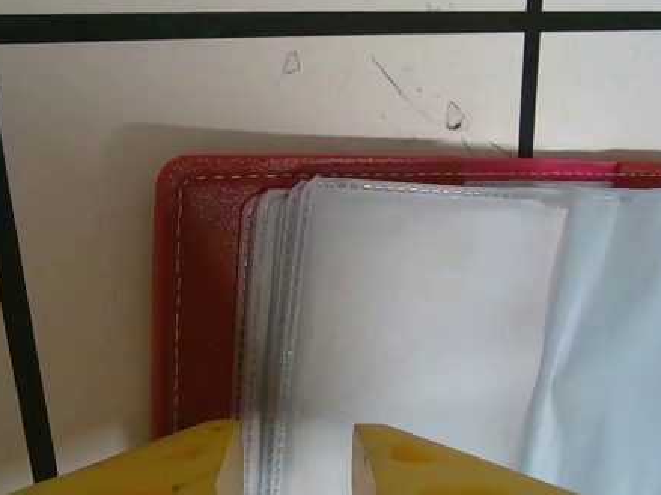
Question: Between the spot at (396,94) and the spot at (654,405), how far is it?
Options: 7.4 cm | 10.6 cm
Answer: 10.6 cm

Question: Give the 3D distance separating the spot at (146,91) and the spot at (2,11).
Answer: 2.2 cm

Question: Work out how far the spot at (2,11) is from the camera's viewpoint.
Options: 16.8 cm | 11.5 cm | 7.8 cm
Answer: 7.8 cm

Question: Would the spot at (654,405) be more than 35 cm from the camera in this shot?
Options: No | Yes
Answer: No

